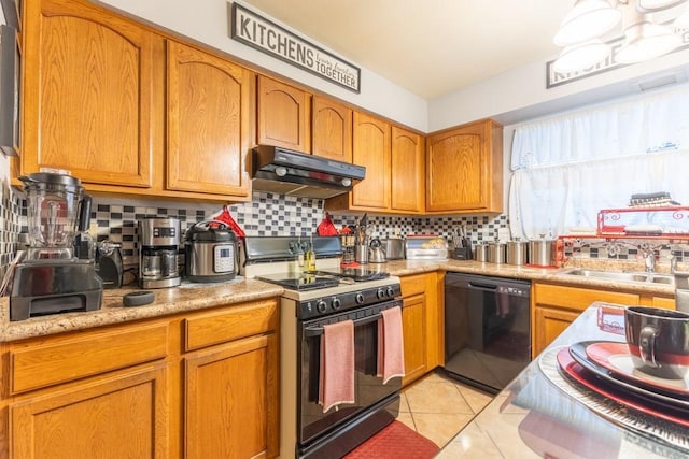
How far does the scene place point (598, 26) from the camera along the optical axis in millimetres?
1081

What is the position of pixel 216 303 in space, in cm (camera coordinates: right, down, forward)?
(-53, 31, 127)

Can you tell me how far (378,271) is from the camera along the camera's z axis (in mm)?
2088

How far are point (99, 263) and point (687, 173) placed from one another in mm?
3334

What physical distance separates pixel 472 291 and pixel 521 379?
174 cm

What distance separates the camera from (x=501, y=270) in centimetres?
212

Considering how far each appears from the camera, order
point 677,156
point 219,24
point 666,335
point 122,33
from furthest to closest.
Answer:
point 677,156, point 219,24, point 122,33, point 666,335

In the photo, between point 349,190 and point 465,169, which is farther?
point 465,169

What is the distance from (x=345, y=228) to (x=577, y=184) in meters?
1.82

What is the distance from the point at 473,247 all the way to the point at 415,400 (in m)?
1.46

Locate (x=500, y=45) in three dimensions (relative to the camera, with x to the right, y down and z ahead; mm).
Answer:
(1055, -1249, 2090)

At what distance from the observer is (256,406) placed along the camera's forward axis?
4.64 feet

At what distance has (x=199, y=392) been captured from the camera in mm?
1248

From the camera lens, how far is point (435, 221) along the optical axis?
3207mm

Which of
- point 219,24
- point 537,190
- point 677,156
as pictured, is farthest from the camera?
point 537,190

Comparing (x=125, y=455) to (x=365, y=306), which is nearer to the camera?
(x=125, y=455)

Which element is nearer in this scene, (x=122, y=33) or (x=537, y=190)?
(x=122, y=33)

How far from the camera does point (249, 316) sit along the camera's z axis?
1.38m

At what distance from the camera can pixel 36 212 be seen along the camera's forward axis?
3.62 ft

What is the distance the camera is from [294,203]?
2330mm

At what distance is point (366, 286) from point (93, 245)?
50.9 inches

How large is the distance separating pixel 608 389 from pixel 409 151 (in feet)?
8.22

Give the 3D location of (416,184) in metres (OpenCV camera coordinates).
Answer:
(0.66, -0.42, 2.85)
